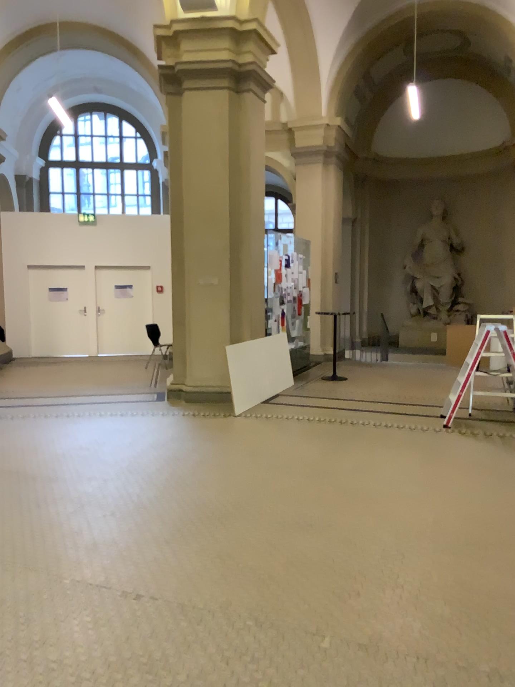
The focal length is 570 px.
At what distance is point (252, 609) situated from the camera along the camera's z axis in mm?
2646

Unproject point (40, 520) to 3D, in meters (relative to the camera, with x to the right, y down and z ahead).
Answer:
(-1.40, 1.15, 3.64)

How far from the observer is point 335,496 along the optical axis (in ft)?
13.3

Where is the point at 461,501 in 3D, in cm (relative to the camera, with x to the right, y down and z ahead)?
(141, 111, 394)

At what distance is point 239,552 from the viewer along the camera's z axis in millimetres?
3191

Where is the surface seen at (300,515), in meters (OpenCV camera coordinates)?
(0.27, 1.14, 3.72)

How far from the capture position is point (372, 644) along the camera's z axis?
2.40 metres

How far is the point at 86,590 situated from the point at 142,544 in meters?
0.52

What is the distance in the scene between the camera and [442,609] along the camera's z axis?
2.65 meters

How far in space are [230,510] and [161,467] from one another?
1.06 metres

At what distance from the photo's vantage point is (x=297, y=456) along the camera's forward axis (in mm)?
4961

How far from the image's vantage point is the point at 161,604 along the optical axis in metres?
2.69

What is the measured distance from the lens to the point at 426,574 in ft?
9.71

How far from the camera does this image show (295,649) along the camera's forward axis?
7.77 feet

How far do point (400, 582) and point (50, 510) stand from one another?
2302 millimetres
